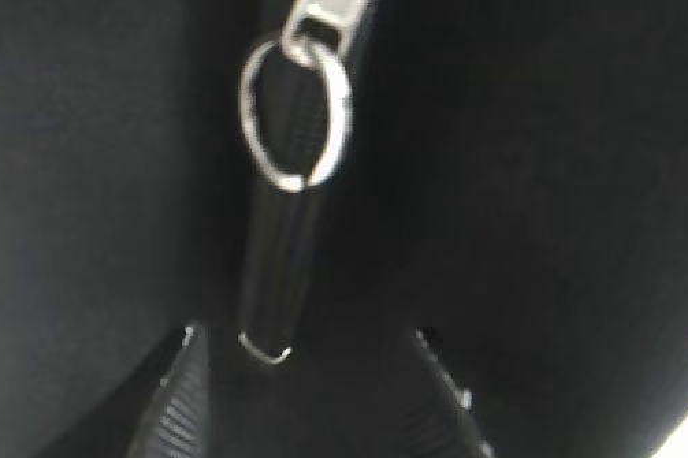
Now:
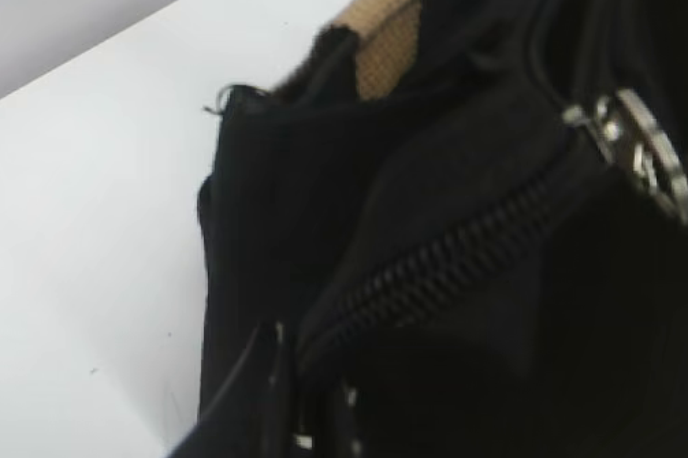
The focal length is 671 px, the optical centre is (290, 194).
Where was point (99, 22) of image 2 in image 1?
out of view
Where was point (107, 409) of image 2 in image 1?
out of view
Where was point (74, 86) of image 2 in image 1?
out of view
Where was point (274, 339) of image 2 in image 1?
on the gripper
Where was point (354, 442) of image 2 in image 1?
on the gripper
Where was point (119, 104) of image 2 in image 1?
out of view
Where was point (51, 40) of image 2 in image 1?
out of view
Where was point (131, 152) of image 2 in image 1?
out of view
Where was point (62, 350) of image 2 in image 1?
out of view
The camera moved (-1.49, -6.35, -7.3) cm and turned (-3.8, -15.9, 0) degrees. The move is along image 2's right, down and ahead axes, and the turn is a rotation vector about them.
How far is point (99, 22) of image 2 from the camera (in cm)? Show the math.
Same point in image 1: out of view, so can't triangulate
Depth ~ 44.3 cm
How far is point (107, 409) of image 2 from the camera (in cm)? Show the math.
Same point in image 1: out of view, so can't triangulate
Depth ~ 27.4 cm
